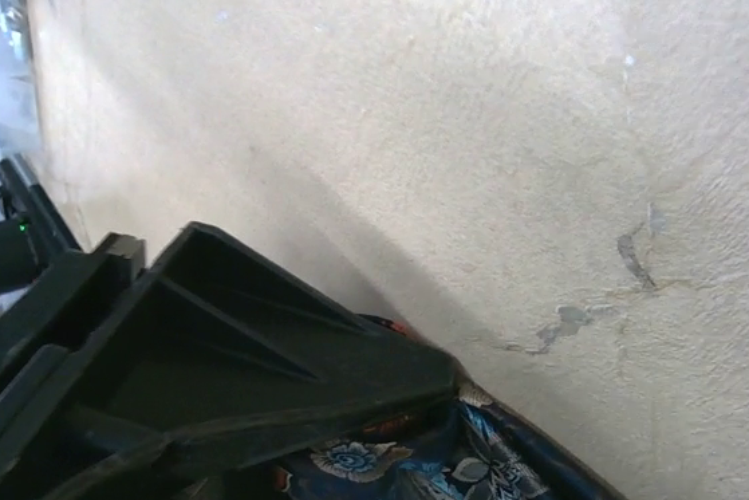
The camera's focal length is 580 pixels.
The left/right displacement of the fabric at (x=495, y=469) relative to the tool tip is 4.8 cm right.
